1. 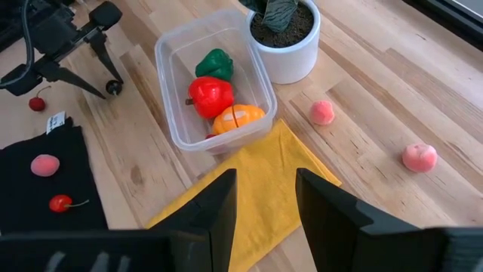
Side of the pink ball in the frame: left.
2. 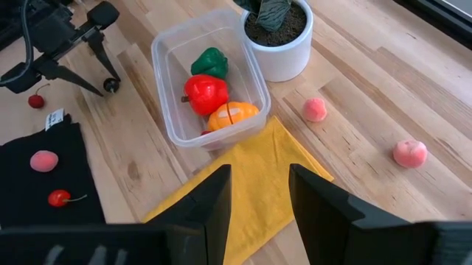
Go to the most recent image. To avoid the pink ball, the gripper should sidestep right.
